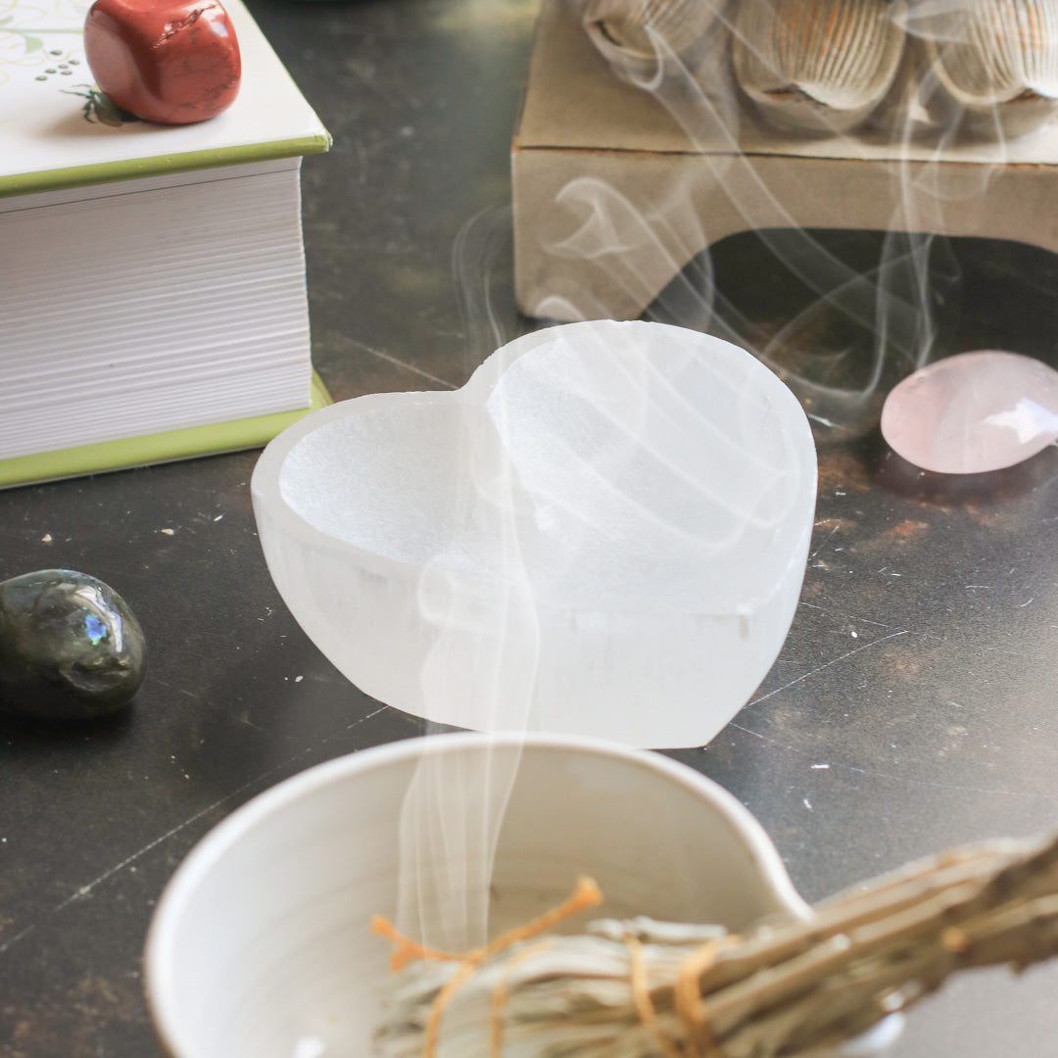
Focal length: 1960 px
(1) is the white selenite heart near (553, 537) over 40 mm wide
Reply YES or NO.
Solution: YES
